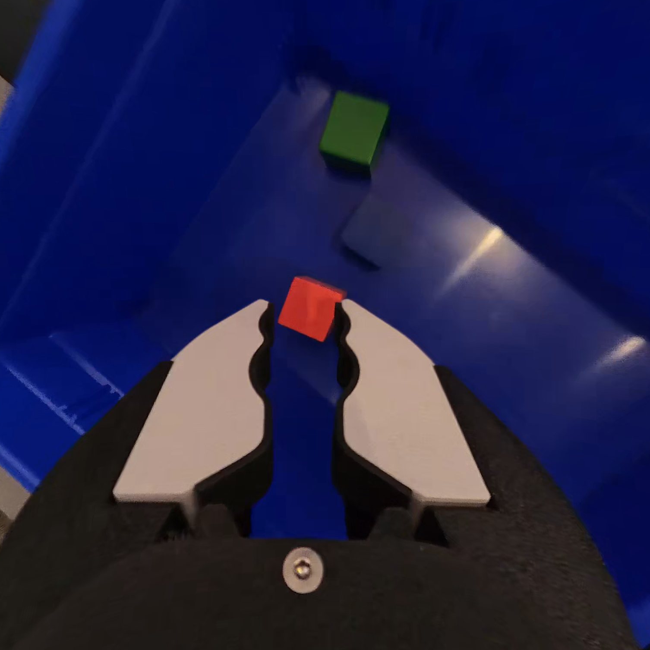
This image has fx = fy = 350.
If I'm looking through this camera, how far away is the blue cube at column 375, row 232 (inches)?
About 6.2 inches from the camera.
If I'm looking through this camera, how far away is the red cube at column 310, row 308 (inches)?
About 6.4 inches from the camera.
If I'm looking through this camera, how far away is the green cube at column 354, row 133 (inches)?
About 6.0 inches from the camera.
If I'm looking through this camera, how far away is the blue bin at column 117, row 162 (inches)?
About 5.1 inches from the camera.
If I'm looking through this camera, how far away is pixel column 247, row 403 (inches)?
About 3.2 inches from the camera.
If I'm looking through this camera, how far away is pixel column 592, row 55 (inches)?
About 3.6 inches from the camera.
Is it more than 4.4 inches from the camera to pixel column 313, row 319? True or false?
True.
